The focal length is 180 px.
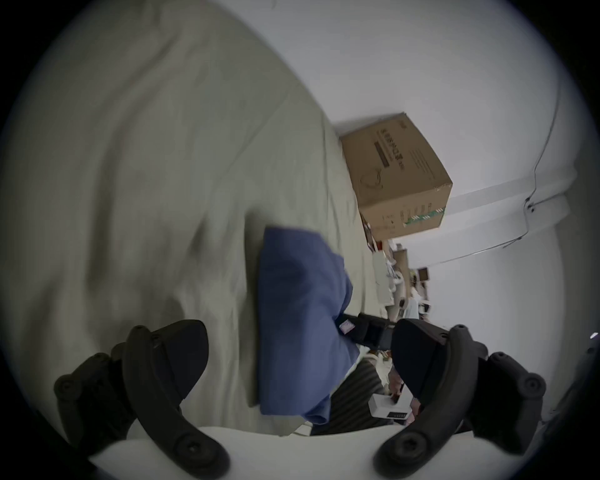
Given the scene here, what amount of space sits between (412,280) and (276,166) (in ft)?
8.69

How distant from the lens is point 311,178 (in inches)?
14.00

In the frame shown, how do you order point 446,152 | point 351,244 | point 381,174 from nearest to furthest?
point 351,244, point 381,174, point 446,152

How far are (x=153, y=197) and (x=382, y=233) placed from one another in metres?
1.18

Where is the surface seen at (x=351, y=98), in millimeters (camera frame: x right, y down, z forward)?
(295, -826, 785)

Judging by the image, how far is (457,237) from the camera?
226.2 centimetres

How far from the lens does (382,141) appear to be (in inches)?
34.16

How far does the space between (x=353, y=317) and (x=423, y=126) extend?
4.518ft

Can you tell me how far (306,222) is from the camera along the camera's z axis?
282mm

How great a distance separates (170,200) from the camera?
0.341 ft

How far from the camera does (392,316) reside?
965 millimetres

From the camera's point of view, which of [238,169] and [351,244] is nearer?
[238,169]

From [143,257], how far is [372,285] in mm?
754

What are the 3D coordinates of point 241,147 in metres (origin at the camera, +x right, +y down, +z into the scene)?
(-0.070, -0.112, 0.188)

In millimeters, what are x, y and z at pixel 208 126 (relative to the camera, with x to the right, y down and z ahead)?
(-97, -122, 147)

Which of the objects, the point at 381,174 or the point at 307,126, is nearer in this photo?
the point at 307,126

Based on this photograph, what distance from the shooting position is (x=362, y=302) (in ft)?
1.61

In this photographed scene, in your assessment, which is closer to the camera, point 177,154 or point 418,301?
point 177,154

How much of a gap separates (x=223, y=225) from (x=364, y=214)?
0.83 meters

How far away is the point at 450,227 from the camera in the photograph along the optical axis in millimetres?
2096

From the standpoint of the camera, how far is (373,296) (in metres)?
0.69

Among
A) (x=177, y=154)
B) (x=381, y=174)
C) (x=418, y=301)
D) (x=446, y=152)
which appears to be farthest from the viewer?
(x=418, y=301)

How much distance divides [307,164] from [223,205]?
26.3cm
